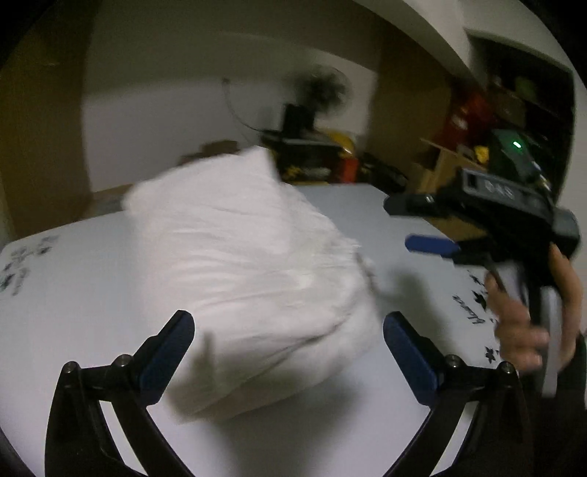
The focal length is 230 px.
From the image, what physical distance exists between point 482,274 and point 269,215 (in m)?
0.58

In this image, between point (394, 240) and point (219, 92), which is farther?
point (219, 92)

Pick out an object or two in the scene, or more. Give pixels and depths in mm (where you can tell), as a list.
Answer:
- white table [73,301]
- dark fan [323,88]: 1376 mm
- white garment [250,264]

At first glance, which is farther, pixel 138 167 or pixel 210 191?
pixel 138 167

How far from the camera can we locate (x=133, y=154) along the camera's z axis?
4.270 feet

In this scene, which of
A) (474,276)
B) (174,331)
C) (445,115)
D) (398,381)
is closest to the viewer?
(174,331)

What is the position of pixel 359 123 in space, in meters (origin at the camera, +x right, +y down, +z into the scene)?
(0.737, -1.302, 2.069)

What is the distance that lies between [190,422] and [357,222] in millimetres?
521

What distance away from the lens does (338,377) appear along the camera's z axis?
0.647 ft

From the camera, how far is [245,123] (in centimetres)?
160.2

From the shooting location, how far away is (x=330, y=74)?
130.4 centimetres

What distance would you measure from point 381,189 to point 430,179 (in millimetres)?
485

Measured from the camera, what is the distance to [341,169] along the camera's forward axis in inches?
70.33

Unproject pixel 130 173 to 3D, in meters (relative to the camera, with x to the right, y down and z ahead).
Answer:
(-1.254, -0.568, 1.366)

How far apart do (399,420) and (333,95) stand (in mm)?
1837

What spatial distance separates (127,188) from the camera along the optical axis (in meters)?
1.39

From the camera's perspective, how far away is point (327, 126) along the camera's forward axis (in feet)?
6.36

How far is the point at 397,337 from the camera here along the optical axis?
91 millimetres
